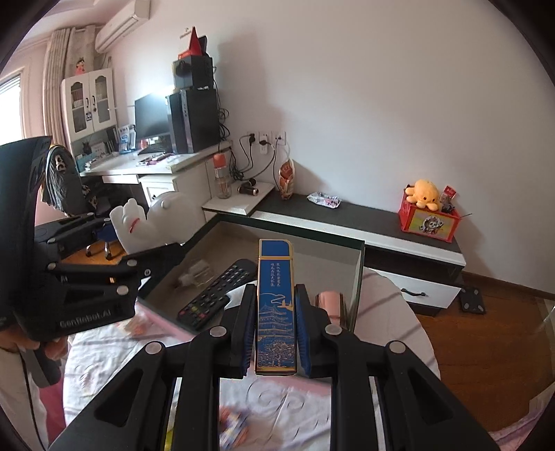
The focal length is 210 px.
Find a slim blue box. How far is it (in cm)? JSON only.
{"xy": [276, 343], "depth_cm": 8.6}
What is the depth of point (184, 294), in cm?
30.7
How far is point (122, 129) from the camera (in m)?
1.54
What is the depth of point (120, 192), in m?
1.50
